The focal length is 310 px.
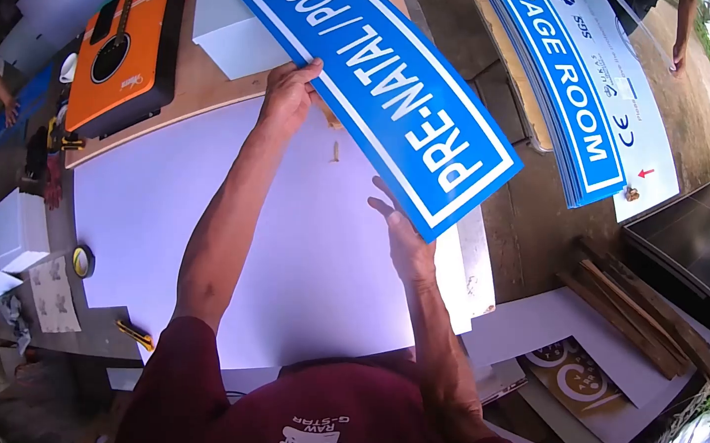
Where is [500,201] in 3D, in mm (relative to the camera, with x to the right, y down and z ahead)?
(696, -91, 1346)

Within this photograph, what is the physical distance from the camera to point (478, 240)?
0.620 m

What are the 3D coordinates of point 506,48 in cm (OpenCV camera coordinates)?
(39.6, -45.1, 63.2)

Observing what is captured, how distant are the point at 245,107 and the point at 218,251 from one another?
36.3 centimetres

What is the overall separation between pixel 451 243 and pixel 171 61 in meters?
0.796

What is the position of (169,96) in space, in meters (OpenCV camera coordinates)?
(-0.455, -0.301, 0.598)

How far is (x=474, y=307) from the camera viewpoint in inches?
24.59

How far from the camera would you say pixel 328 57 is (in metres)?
0.403

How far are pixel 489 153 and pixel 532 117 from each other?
1.161 feet

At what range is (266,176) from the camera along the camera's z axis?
1.245 ft

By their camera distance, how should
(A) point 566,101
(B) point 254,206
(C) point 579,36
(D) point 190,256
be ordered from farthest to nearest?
(C) point 579,36 > (A) point 566,101 > (B) point 254,206 > (D) point 190,256

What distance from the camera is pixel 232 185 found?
35.1cm

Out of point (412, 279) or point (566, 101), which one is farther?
point (566, 101)

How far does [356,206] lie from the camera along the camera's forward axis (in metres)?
0.609

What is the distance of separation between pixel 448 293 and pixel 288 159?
16.94 inches

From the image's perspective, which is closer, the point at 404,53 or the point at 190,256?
the point at 190,256

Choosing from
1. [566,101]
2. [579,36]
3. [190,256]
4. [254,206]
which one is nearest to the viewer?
[190,256]

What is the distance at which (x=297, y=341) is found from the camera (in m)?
0.587

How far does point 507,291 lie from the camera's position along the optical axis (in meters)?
1.327

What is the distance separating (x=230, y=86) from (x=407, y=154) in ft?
1.568

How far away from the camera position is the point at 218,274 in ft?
1.126

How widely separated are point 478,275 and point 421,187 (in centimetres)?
33.4

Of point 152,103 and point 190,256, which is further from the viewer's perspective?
point 152,103
